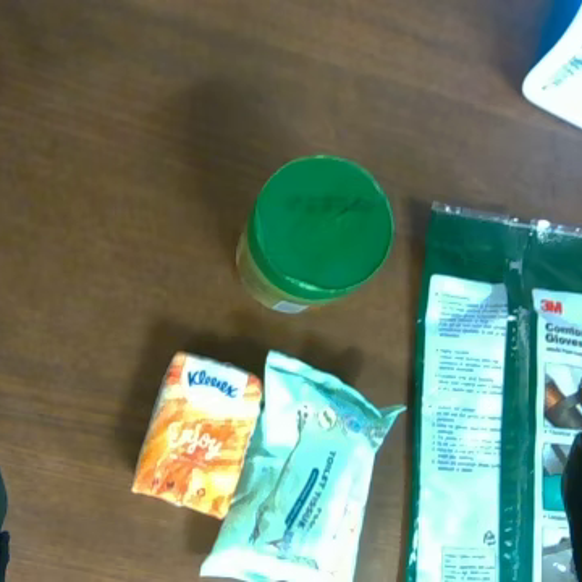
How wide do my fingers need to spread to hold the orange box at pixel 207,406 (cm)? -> about 5.2 cm
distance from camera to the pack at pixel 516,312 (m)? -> about 0.334 m
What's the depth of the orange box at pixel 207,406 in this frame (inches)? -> about 10.9 in
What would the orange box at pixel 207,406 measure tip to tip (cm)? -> about 7.4 cm
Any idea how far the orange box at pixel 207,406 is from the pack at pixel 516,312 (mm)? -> about 204 mm
